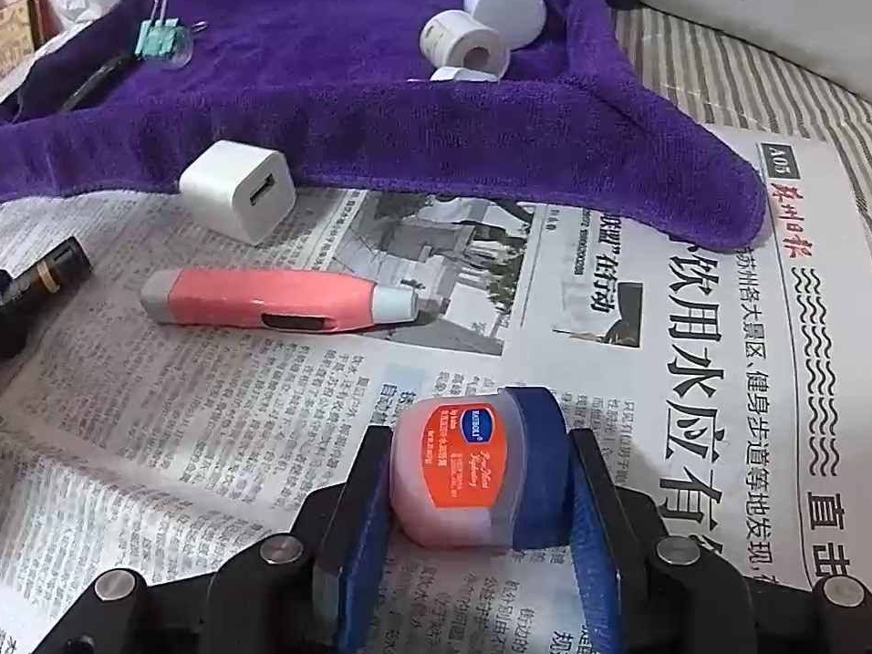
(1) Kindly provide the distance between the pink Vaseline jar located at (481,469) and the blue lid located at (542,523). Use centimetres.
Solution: 1.6 centimetres
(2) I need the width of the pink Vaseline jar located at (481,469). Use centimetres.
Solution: 3.4 centimetres
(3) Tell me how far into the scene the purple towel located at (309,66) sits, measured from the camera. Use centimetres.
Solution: 25.5 centimetres
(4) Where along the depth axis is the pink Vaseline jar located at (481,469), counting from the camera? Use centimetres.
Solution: 10.4 centimetres
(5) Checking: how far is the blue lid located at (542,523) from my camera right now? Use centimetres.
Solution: 10.2 centimetres
